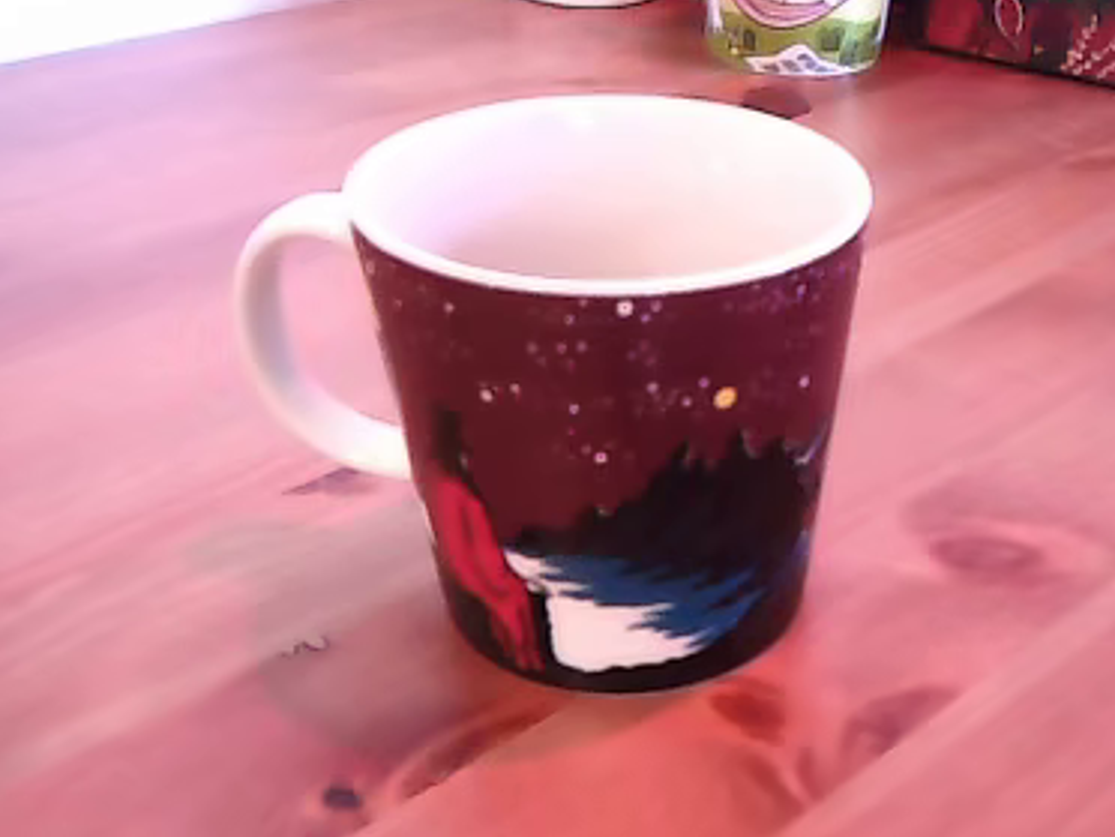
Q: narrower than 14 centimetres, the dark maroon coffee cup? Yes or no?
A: Yes
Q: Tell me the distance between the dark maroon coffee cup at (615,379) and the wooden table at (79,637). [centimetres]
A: 12.1
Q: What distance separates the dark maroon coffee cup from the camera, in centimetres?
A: 18.9
